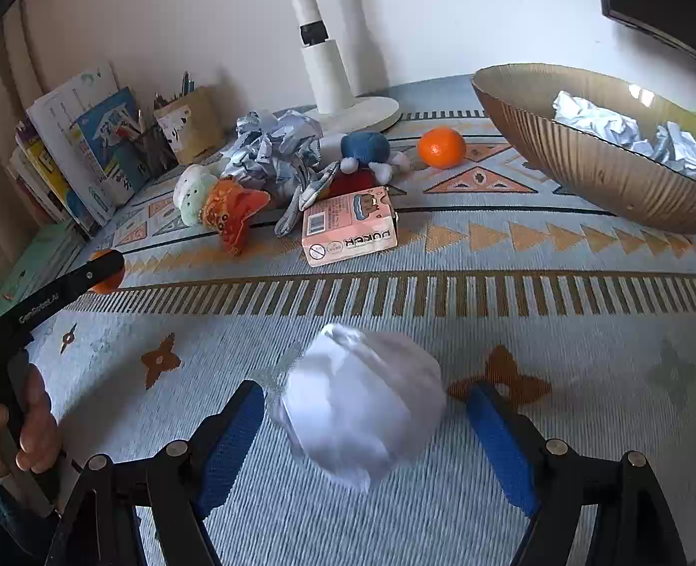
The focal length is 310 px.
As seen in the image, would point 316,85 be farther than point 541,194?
Yes

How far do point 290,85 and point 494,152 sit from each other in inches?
13.63

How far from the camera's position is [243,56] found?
374 millimetres

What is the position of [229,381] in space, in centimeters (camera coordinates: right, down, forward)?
(-6.4, 5.2, 15.0)

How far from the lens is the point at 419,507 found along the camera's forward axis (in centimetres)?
9.0

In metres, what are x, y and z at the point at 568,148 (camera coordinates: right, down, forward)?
(0.112, -0.072, 0.118)

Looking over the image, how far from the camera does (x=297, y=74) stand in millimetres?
394

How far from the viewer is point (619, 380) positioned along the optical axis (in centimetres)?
9.3

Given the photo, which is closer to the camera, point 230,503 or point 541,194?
point 230,503

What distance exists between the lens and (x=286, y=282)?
18.8 centimetres

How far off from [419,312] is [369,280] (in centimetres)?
3.6

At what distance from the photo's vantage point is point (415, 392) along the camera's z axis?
0.310 feet

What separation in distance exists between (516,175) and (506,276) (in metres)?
0.112

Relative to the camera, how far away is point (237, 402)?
0.307 ft

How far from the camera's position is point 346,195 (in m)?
0.200

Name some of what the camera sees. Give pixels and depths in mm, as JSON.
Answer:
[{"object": "gold bowl", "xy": [589, 168], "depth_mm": 116}, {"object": "pink card box", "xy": [350, 233], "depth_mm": 176}, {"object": "crumpled white paper ball", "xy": [362, 411], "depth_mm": 89}]

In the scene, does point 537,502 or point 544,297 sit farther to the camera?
point 544,297

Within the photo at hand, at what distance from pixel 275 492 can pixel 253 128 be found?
30.4 centimetres
